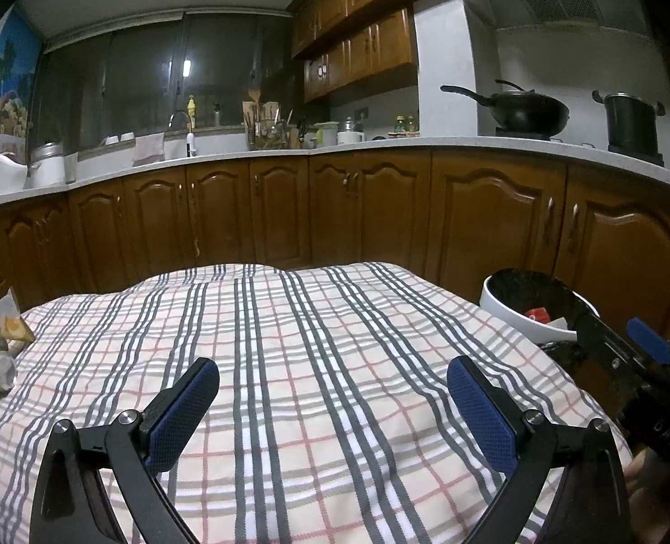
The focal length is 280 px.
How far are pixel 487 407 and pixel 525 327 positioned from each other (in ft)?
0.860

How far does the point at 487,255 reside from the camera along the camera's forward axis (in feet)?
2.387

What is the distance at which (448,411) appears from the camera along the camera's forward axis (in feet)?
0.644

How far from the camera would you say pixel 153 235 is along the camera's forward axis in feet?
4.033

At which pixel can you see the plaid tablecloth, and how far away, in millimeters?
[326, 343], 300 millimeters

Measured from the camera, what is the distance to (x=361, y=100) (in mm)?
1822

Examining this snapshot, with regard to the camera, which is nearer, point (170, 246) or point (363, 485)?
point (363, 485)

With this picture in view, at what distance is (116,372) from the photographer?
8.89 inches

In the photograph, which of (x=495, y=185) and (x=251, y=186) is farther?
(x=251, y=186)

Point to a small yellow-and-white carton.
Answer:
(7, 323)

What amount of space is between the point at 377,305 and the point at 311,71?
85.89 inches

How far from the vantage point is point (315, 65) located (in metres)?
1.735

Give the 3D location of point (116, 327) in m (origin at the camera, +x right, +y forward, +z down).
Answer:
(-0.315, 0.307, 0.077)

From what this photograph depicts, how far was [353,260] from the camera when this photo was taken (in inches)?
53.91

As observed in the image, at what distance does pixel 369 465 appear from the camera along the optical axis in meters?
0.152

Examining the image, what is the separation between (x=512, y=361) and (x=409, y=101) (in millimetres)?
1693

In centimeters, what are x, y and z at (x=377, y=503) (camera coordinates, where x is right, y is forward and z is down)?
(2.7, 12.8, 14.3)

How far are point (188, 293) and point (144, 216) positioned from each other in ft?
3.693
